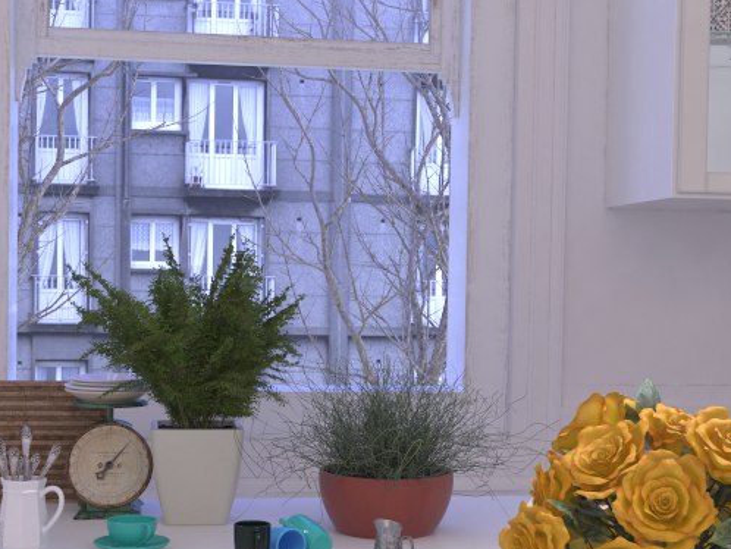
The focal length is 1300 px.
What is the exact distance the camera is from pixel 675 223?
9.96 ft

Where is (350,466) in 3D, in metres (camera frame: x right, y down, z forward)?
(-0.03, 0.33, 2.25)

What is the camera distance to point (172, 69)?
20.2 feet

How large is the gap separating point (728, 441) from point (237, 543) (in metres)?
1.08

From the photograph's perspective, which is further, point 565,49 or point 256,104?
point 256,104

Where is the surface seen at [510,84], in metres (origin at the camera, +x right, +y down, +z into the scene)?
(0.33, -0.43, 3.01)

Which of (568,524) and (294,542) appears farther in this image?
(294,542)

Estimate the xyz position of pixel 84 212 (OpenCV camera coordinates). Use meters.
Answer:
(-1.31, -0.29, 6.09)

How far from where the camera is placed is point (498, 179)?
3002 mm

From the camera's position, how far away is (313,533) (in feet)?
6.45

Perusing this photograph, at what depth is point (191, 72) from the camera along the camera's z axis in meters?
6.17

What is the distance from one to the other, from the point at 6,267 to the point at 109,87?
11.2 ft

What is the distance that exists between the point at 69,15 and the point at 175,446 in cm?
117

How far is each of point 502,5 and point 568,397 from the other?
910mm

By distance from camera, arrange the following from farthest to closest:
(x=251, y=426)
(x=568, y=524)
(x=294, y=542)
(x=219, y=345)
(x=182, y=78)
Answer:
(x=182, y=78) → (x=251, y=426) → (x=219, y=345) → (x=294, y=542) → (x=568, y=524)

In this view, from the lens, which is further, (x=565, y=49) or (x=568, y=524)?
(x=565, y=49)

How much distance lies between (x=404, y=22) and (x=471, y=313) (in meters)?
0.70

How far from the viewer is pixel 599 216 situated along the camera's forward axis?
3.00m

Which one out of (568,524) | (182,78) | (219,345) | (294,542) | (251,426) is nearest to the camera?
(568,524)

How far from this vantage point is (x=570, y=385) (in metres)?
2.99

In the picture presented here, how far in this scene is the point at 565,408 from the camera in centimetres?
297

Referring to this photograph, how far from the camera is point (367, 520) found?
7.16 feet

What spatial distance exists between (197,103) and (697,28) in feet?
12.6
